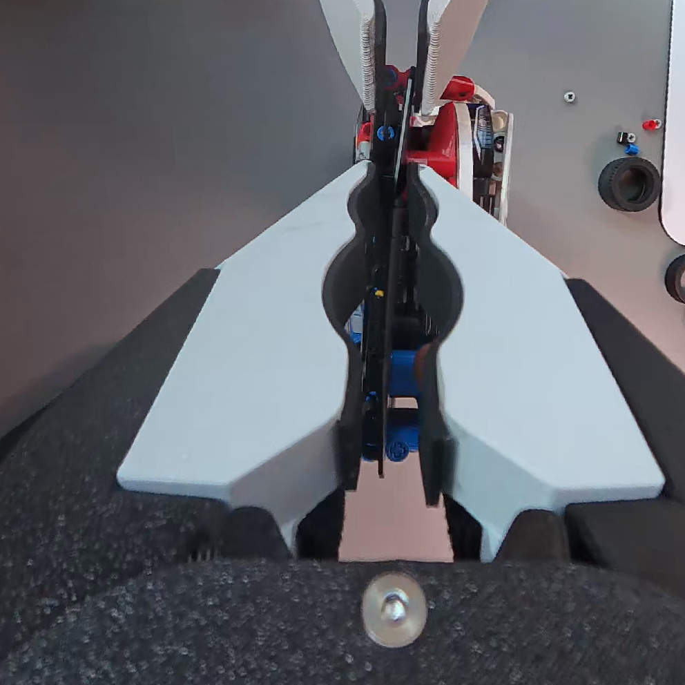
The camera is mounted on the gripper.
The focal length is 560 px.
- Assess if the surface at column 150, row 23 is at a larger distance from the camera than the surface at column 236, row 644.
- Yes
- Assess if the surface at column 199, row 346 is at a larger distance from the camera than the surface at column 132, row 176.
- No
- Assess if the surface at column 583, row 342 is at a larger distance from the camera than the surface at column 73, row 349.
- No
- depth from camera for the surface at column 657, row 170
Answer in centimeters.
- 39.7 cm
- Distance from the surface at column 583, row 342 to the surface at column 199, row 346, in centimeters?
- 5.6 cm
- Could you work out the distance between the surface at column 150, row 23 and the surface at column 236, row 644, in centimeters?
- 42.3 cm
